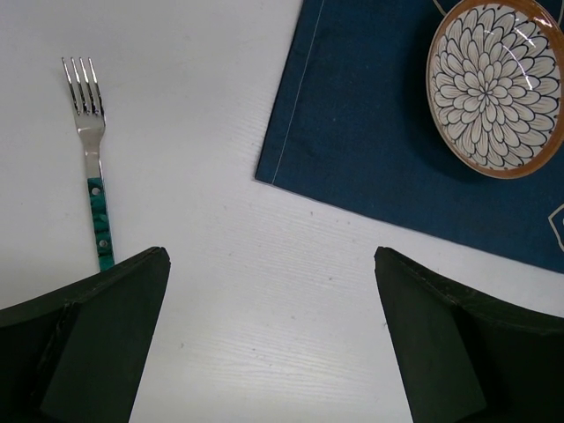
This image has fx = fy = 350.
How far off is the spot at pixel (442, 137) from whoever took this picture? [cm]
35.7 centimetres.
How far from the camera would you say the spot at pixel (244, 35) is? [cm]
33.3 centimetres.
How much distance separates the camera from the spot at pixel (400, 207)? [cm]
38.5 centimetres.
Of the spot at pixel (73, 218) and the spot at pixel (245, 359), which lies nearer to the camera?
The spot at pixel (73, 218).
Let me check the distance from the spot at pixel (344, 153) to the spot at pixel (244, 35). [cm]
15.3 centimetres.
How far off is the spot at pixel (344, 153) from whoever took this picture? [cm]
36.4 centimetres.
